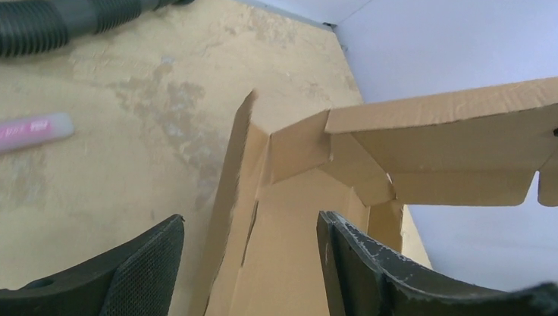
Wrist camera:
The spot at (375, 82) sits 87.4 cm from the camera.
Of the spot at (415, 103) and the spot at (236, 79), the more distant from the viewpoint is the spot at (236, 79).
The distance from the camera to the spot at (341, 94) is 75.9 cm.
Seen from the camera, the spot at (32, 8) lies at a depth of 27.8 cm.
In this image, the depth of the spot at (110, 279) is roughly 7.5 cm.
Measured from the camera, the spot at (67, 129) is 29.6 cm away.
